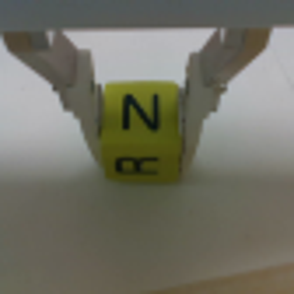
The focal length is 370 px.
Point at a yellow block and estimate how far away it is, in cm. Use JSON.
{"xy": [141, 141], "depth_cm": 15.2}
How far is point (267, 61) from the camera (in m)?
0.226
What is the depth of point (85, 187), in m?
0.181
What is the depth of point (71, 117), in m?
0.203
